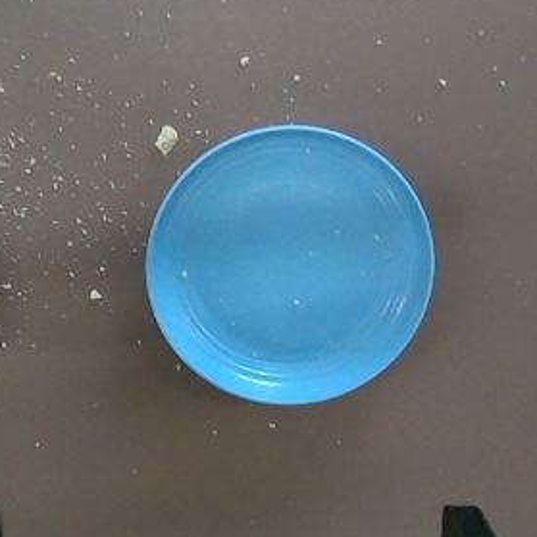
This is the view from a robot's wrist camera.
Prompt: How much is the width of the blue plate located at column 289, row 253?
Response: My estimate is 0.198 m.

